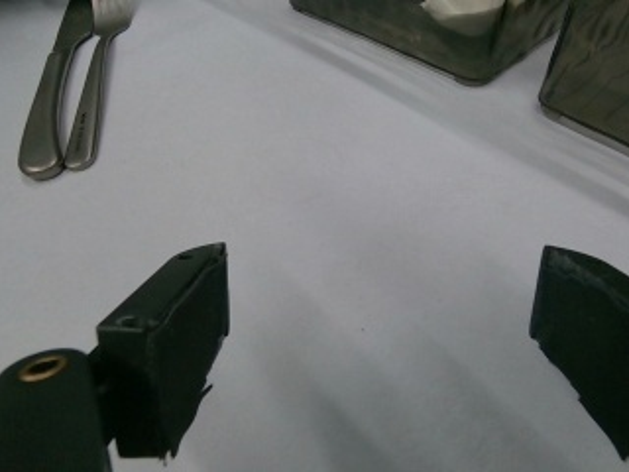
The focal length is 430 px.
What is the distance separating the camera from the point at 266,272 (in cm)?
15.1

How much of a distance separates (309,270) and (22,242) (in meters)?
0.12

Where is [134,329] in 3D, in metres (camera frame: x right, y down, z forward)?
(-0.026, 0.013, 0.062)

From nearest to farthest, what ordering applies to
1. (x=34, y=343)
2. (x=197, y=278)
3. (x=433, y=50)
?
(x=197, y=278) → (x=34, y=343) → (x=433, y=50)

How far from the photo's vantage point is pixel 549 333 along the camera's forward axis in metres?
0.09

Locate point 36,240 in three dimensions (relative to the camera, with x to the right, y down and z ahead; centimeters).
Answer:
(-11.0, 0.2, 17.5)

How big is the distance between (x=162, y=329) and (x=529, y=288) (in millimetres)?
114

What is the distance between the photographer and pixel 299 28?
10.13 inches

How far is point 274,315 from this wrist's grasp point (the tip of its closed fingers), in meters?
0.04

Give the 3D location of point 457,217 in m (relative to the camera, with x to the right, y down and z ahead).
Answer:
(0.052, -0.007, 0.154)

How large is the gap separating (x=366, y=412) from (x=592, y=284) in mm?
69

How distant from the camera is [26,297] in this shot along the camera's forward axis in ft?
0.52

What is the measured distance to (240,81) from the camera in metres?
0.23

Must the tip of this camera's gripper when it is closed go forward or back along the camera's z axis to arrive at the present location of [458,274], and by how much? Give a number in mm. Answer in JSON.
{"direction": "forward", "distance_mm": 28}

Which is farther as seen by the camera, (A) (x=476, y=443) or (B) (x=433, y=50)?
(B) (x=433, y=50)

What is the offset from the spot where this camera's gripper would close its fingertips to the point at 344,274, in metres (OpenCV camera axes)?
(-0.004, 0.007, 0.034)

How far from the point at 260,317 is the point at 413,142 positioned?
0.325 ft

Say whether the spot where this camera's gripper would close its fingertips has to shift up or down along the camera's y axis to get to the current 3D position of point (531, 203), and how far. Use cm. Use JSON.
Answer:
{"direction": "up", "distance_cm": 1.9}

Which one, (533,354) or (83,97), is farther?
(83,97)

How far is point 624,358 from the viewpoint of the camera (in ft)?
0.21

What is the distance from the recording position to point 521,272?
0.14 m

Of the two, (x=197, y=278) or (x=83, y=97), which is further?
(x=83, y=97)

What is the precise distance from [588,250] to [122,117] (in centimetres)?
21.7

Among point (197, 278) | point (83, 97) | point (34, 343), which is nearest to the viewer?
point (197, 278)

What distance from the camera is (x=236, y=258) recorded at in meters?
0.16

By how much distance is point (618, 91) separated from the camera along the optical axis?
5.98 inches

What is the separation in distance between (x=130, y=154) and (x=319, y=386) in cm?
14.2
